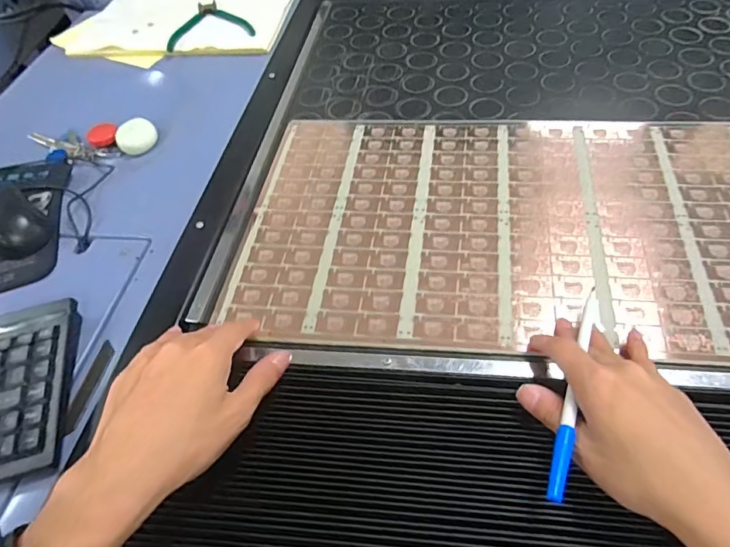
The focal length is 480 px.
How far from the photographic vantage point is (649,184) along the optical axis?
46.0cm

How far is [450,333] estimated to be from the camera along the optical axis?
40.2 cm

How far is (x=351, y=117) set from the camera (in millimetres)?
599

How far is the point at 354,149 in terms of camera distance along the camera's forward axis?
0.561m

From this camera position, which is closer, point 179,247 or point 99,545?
point 99,545

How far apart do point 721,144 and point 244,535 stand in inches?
22.90

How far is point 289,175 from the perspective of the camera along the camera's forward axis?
550 millimetres

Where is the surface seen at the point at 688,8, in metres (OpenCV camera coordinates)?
(0.461, -0.378, 0.643)

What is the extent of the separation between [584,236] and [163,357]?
36.7cm

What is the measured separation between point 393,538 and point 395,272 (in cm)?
21.8

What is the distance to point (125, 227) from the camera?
53.7 centimetres

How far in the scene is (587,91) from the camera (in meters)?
0.564

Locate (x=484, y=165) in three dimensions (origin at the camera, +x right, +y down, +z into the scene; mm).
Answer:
(132, -117, 513)

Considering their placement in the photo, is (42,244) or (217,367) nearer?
(217,367)

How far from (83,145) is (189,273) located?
0.323 m

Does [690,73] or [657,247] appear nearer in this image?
[657,247]

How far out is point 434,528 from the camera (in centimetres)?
34.4

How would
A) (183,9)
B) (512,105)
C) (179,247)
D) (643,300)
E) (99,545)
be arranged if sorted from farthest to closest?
(183,9), (512,105), (179,247), (643,300), (99,545)

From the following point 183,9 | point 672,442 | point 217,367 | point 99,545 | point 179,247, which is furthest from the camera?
point 183,9

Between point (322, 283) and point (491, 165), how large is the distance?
8.85 inches

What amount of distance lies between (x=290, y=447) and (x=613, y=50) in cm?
62.1

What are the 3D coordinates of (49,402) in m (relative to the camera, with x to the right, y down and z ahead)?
(-0.239, 0.099, 0.396)

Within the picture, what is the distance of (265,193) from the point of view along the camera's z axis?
53.6 centimetres
